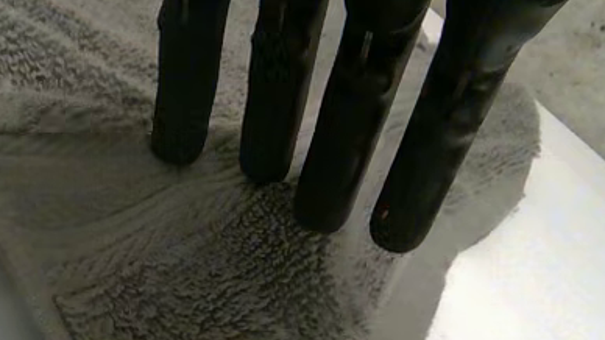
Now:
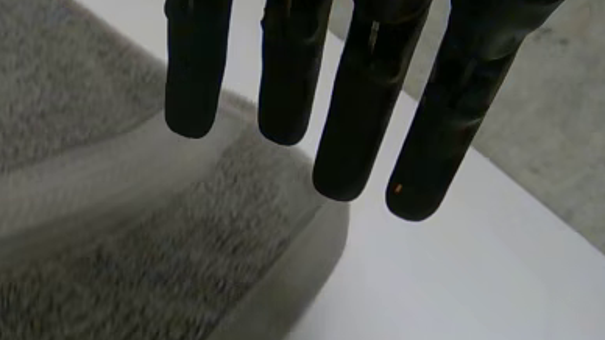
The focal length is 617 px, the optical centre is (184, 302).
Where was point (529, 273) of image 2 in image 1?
out of view
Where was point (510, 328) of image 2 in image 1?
out of view
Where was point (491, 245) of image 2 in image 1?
out of view
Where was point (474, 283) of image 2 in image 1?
out of view
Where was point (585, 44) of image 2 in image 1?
out of view
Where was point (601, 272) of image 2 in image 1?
out of view
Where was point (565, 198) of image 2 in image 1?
out of view
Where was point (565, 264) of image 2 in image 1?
out of view
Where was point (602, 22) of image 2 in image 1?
out of view
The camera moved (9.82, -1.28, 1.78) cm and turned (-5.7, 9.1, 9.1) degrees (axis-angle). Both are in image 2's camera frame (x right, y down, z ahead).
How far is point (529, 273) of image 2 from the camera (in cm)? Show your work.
Match in image 1: out of view, so can't triangulate
Depth by eye ≈ 41.5 cm
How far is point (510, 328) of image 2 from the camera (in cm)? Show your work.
Match in image 1: out of view, so can't triangulate
Depth by eye ≈ 34.1 cm
